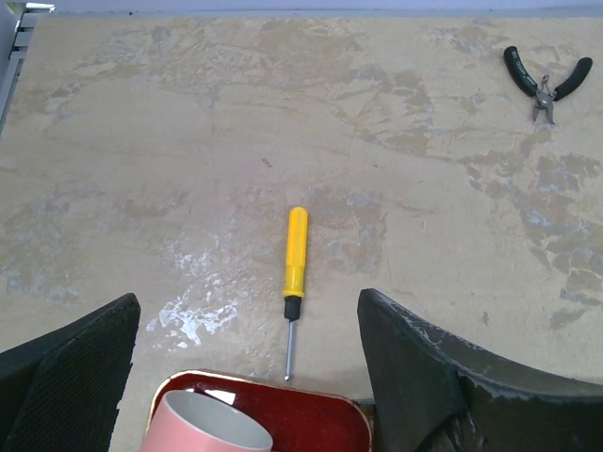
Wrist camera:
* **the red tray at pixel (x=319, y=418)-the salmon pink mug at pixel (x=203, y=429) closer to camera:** The salmon pink mug
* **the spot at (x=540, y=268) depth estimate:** 366 mm
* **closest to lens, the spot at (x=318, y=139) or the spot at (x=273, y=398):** The spot at (x=273, y=398)
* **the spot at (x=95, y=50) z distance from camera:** 441 mm
